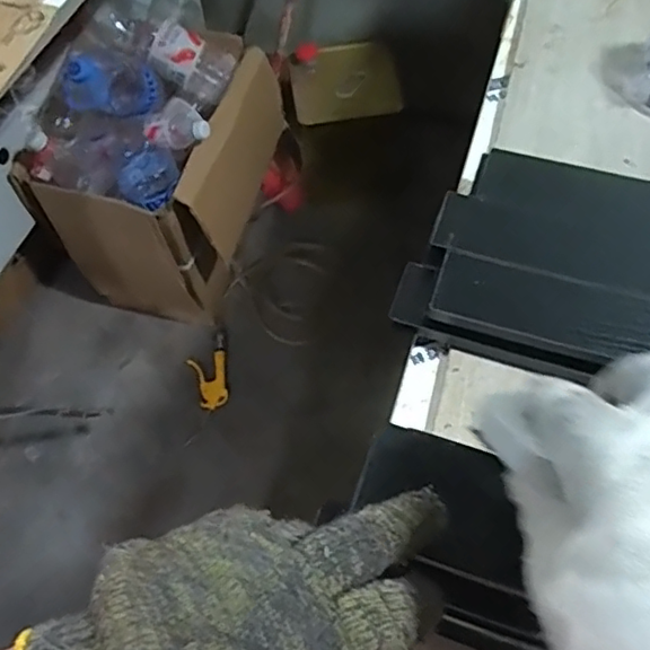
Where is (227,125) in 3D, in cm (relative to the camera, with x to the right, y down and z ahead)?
(-18.6, -37.9, 123.2)

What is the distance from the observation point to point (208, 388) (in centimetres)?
146.1

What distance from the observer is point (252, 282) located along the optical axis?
1.598 m

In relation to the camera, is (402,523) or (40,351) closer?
(402,523)

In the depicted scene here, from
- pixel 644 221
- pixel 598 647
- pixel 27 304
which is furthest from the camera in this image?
pixel 27 304

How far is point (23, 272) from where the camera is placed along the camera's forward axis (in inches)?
63.74

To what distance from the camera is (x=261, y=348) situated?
5.060 feet

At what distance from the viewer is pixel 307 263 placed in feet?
5.234

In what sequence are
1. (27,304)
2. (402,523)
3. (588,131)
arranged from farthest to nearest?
(27,304) > (588,131) > (402,523)

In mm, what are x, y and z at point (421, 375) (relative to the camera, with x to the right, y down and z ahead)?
(73, 38, 493)

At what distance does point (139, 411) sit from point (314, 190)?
668 millimetres

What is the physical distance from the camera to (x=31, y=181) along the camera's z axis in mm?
1186

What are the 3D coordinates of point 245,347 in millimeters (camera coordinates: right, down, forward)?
(-191, 53, 1559)

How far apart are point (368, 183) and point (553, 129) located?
3.224 ft

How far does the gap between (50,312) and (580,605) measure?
5.115 ft

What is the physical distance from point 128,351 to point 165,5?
0.749 meters

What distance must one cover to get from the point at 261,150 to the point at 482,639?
116.3 centimetres

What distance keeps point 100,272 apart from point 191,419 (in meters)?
0.385

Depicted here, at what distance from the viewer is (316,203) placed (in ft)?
5.265

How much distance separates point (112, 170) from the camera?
49.56 inches

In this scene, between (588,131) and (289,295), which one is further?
(289,295)

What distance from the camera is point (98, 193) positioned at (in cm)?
127.5

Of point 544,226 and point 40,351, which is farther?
point 40,351
